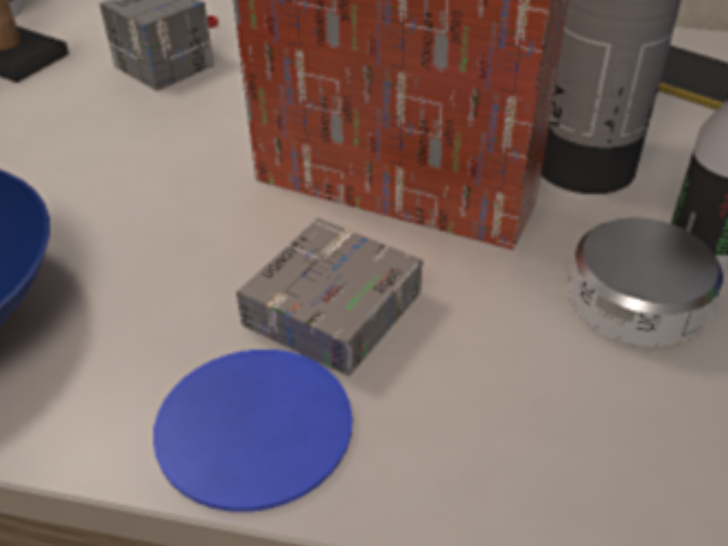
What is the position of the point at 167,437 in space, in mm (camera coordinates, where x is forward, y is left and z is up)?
(421, 100, -84)

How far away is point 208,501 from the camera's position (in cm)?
39.3

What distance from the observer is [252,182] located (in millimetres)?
593

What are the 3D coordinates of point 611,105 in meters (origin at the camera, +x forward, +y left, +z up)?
(0.530, -0.161, 0.109)

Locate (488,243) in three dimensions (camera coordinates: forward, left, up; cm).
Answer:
(53.8, -8.2, 1.9)

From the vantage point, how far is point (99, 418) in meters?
0.44

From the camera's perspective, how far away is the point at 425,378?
453 millimetres

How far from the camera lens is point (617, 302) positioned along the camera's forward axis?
1.479 feet

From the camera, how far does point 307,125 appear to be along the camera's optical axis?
54.0cm

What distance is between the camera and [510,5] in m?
0.43

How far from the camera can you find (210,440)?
420 millimetres

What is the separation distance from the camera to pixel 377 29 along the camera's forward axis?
1.554 ft
